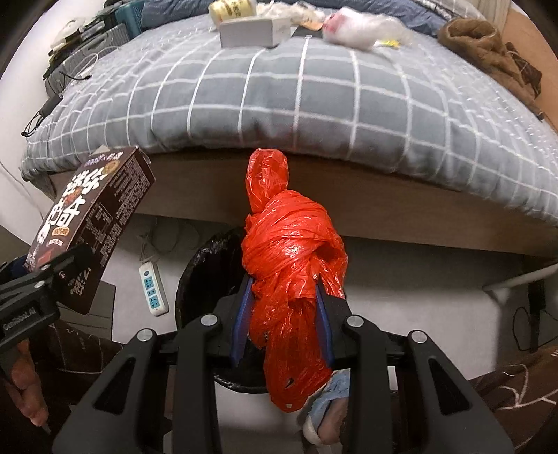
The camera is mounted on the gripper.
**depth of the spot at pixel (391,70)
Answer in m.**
0.151

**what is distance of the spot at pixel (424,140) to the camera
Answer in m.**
0.153

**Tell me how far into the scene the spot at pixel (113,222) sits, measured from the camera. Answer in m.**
0.134

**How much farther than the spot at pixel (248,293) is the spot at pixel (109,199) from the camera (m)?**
0.036

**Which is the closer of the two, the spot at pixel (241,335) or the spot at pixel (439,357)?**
spot at pixel (439,357)

